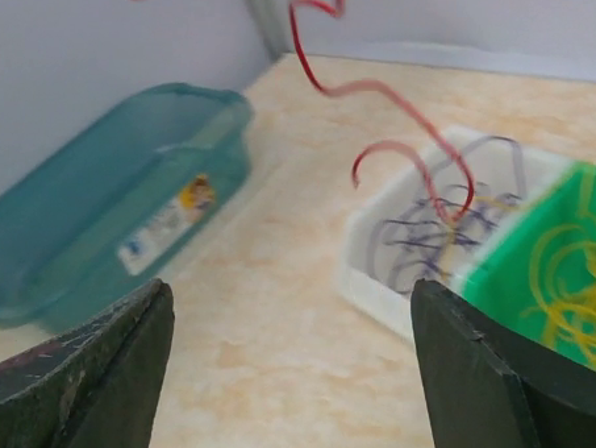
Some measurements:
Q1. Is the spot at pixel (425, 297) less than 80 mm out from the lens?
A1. no

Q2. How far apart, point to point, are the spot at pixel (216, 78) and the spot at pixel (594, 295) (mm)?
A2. About 657 mm apart.

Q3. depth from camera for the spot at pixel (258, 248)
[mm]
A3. It's about 606 mm away.

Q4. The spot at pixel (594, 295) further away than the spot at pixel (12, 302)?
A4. no

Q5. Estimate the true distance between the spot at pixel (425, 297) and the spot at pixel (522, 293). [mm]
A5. approx 318 mm

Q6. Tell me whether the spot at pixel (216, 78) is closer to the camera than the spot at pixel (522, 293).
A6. no

